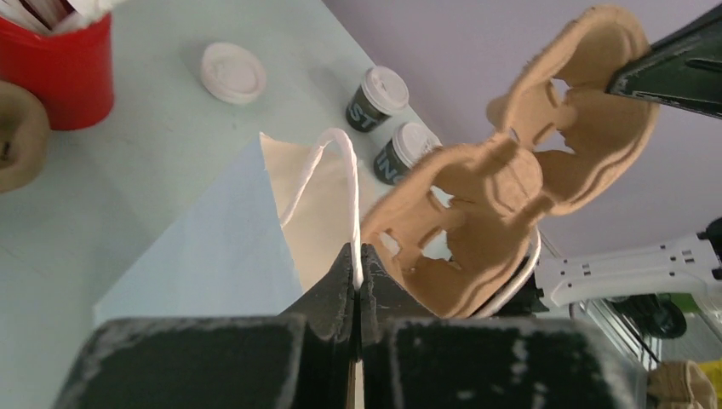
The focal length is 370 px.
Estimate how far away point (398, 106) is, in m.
0.596
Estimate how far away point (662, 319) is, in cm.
88.3
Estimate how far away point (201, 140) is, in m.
0.502
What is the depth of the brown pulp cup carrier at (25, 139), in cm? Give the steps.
Physical size ≈ 9.2 cm
Edge pixels: (25, 89), (25, 184)
Apparent size = 184 − 89 = 95 px
Distance from the camera = focal length × physical size ÷ apparent size = 370 × 9.2 ÷ 95 = 35.8 cm
